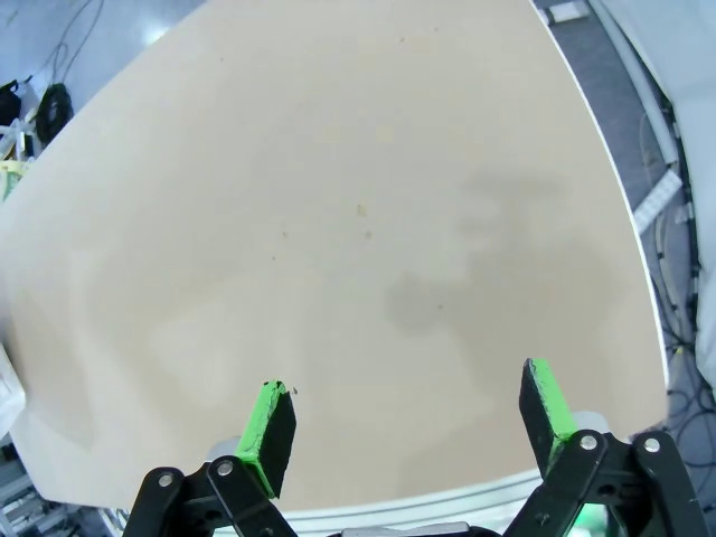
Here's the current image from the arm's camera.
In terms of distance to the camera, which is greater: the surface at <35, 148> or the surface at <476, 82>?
the surface at <35, 148>
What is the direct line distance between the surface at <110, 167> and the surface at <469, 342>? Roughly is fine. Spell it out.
four hundred seventy-two millimetres
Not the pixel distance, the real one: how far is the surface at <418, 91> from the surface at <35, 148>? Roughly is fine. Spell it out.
two thousand two hundred eighty-nine millimetres
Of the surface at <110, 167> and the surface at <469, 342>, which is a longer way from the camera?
the surface at <110, 167>
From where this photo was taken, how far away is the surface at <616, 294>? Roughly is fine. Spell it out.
three hundred thirty-eight millimetres
